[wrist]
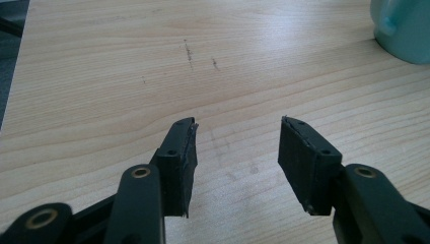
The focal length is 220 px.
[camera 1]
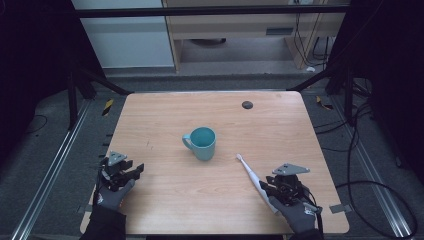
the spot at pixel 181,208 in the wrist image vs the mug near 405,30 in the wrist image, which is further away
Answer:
the mug near 405,30 in the wrist image
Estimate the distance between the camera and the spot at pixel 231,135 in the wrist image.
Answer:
about 16.1 cm
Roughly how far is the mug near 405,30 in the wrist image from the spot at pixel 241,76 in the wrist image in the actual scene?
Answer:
about 14.3 cm
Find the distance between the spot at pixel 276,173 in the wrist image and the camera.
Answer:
about 14.8 cm
